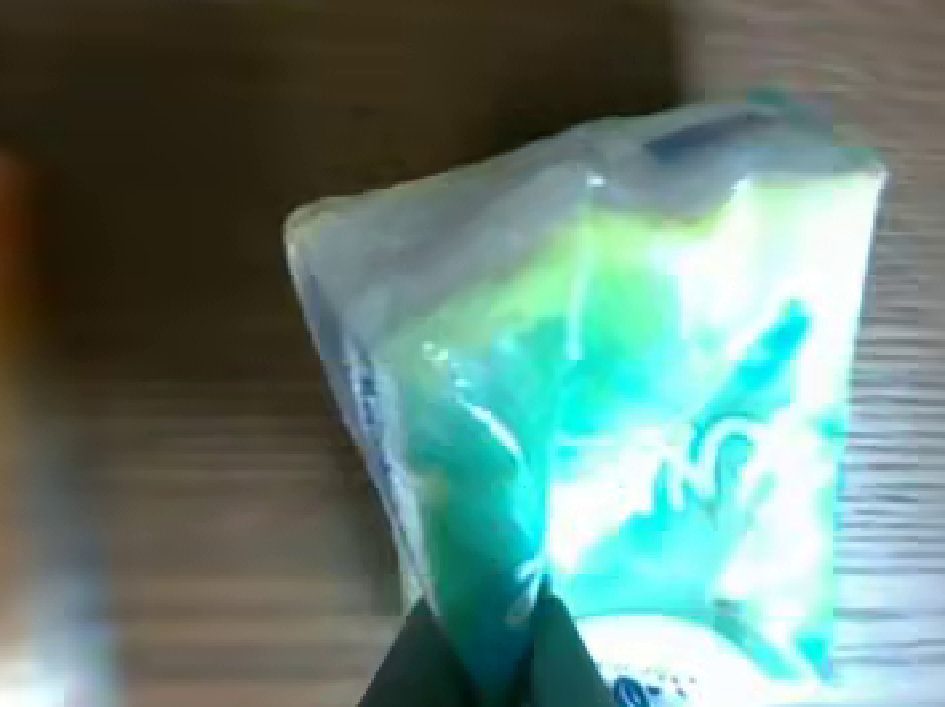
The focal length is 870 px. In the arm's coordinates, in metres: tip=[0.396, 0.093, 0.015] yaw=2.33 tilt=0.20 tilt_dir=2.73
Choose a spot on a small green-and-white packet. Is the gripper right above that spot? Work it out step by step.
Small green-and-white packet: at (666, 382)
Spot straight below the gripper: (481, 642)
Offset right in the image ~ 0.019 m
Offset up in the image ~ 0.030 m
Image right, in the arm's axes = (cos(yaw), sin(yaw)) = (cos(2.33), sin(2.33)) = (-0.688, 0.725)
Image up, in the arm's axes = (-sin(yaw), cos(yaw)) = (-0.725, -0.688)
Move = offset right * image right + offset up * image up = 0.019 * (-0.688, 0.725) + 0.030 * (-0.725, -0.688) = (-0.035, -0.007) m
Target = tip + move = (0.396, 0.093) + (-0.035, -0.007) = (0.361, 0.086) m
Length of the move = sqrt((-0.035)**2 + (-0.007)**2) = 0.036 m
Lined up (within 0.02 m)? 0.036 >= 0.02, so no
